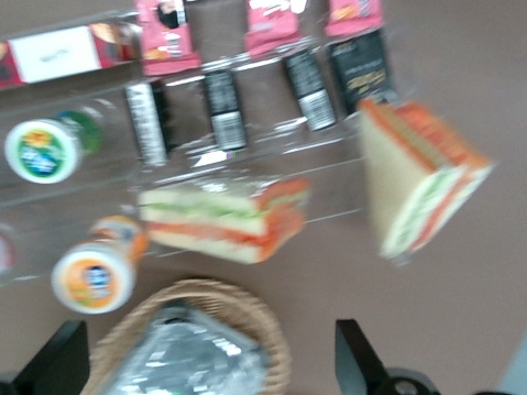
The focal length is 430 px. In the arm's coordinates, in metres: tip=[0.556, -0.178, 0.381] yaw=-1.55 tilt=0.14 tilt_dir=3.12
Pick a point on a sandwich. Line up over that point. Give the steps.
Sandwich: pixel (239, 219)
Going straight down, the gripper lands at: (230, 197)
Offset right in the image ≈ 0.006 m
Offset up in the image ≈ -0.013 m
Image right, in the arm's axes = (cos(yaw), sin(yaw)) = (cos(-1.55), sin(-1.55)) = (0.021, -1.000)
Image up, in the arm's axes = (-sin(yaw), cos(yaw)) = (1.000, 0.021)
Move = offset right · image right + offset up · image up = 0.006 · (0.021, -1.000) + (-0.013) · (1.000, 0.021) = (-0.013, -0.006) m
New position = tip + move = (0.556, -0.178) + (-0.013, -0.006) = (0.543, -0.184) m
Distance to move = √((-0.013)² + (-0.006)²) = 0.014 m
Lined up already (within 0.02 m)? 0.014 < 0.02, so yes
